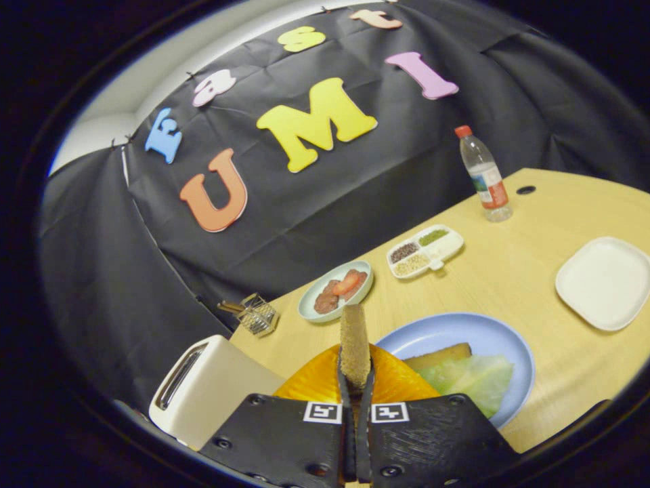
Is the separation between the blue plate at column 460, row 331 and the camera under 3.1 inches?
no
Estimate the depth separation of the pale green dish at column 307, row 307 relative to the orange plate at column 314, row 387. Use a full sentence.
From the viewpoint, the pale green dish at column 307, row 307 is farther than the orange plate at column 314, row 387 by approximately 16.1 inches.
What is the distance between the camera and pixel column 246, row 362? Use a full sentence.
From the look of it, pixel column 246, row 362 is 7.9 inches from the camera.
